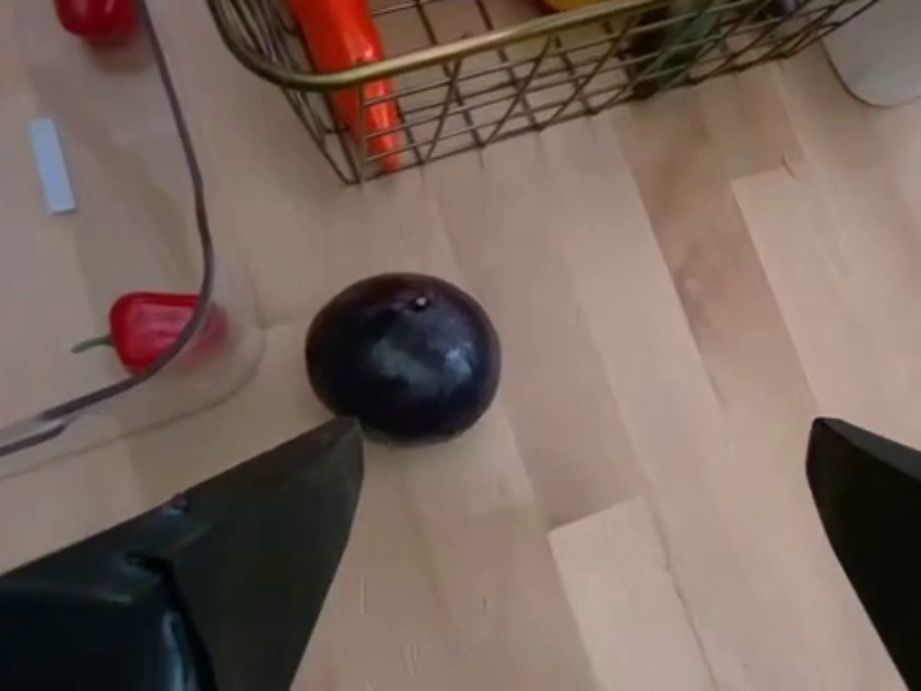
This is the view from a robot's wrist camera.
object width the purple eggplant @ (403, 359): 0.067 meters.
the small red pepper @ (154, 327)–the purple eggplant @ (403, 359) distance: 0.091 meters.
